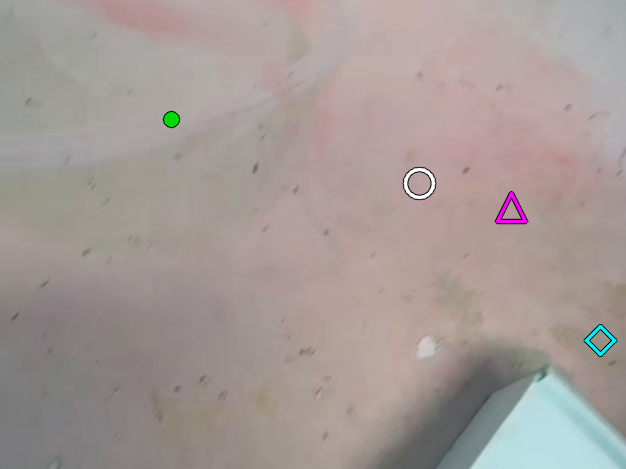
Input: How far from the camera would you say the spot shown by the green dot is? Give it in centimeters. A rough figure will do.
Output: 30cm
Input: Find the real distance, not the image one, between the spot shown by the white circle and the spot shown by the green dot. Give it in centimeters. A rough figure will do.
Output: 14cm
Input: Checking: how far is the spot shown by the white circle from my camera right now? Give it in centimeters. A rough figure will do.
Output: 32cm
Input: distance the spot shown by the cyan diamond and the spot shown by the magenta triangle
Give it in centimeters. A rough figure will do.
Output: 8cm
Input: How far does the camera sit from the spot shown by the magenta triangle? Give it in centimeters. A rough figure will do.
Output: 33cm
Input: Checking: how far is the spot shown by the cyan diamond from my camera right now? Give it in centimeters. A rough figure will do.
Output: 30cm
